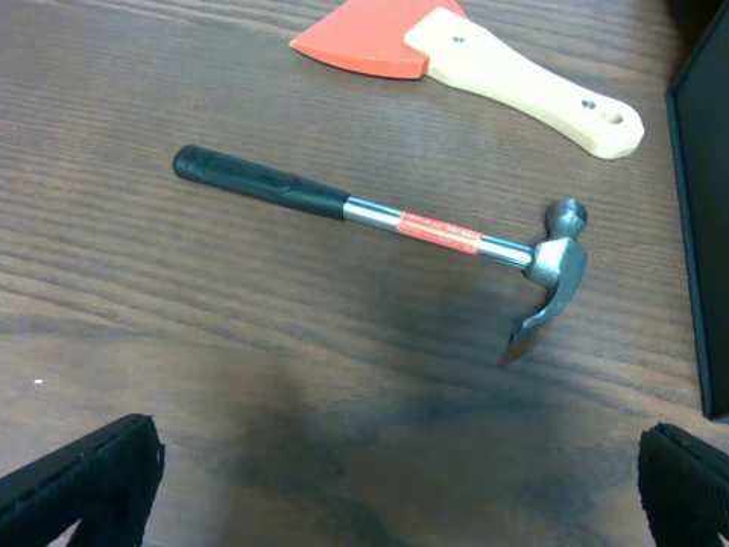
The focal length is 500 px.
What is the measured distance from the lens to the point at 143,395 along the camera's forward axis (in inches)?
7.30

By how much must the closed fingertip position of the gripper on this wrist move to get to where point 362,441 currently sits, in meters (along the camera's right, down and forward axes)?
(-0.007, 0.025, 0.079)

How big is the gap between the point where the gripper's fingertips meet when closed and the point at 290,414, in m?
0.09

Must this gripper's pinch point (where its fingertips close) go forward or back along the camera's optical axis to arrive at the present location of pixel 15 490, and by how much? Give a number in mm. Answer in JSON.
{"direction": "back", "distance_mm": 27}

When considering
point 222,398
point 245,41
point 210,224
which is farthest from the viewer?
point 245,41

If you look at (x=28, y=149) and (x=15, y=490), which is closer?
(x=15, y=490)

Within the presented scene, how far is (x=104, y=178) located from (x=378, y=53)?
0.477 ft

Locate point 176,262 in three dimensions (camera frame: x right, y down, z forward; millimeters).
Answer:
(-78, -5, 212)

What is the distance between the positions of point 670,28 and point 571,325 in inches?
8.52

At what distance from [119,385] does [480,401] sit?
133 millimetres

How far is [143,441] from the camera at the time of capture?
0.308ft

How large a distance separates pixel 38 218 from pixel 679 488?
0.25m

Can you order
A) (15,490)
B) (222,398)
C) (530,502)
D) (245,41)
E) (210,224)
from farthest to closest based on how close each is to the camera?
1. (245,41)
2. (210,224)
3. (222,398)
4. (530,502)
5. (15,490)

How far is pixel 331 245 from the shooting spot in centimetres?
21.3

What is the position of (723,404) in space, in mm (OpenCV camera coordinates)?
(129, 47, 165)

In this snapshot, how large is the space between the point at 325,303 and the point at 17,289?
0.407 ft

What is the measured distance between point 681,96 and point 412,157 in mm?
146

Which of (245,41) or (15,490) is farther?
(245,41)

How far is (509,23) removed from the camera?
28.4 centimetres

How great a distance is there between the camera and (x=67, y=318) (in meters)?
0.20

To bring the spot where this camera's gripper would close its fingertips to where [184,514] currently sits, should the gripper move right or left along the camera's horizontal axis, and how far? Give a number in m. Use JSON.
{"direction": "left", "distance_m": 0.066}

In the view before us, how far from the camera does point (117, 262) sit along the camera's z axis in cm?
21.3

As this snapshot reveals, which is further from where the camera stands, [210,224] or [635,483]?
[210,224]

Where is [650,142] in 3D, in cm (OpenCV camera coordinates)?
(14.5, -6.7, 23.8)

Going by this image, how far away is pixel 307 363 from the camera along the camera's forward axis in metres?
0.19

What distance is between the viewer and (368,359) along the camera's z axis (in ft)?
0.62

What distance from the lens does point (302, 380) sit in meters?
0.19
